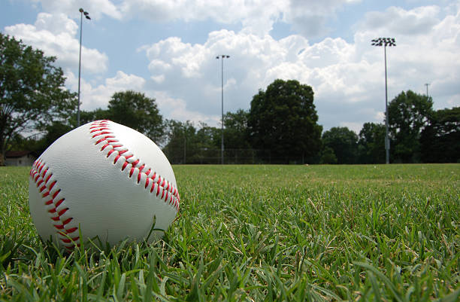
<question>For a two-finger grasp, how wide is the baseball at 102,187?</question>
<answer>7.3 cm.</answer>
